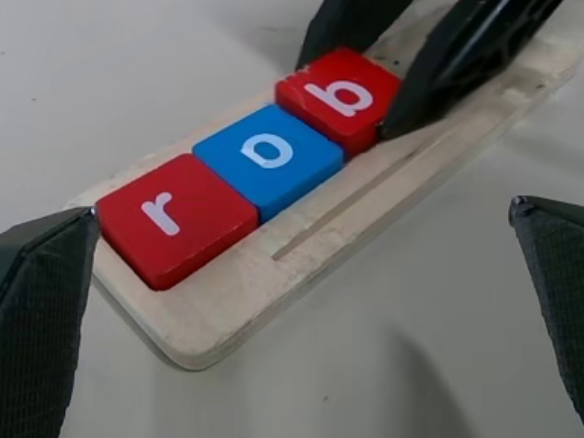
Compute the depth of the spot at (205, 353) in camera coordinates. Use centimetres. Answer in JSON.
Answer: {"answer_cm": 12.5}
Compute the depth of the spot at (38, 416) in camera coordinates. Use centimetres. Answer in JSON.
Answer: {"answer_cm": 7.5}
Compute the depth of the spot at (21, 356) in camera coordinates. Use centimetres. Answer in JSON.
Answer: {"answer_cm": 7.1}
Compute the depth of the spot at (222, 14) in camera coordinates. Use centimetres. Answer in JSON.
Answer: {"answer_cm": 22.8}
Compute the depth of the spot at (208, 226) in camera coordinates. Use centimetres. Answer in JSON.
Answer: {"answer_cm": 14.3}
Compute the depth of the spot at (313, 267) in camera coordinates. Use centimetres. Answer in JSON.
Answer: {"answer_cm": 14.2}
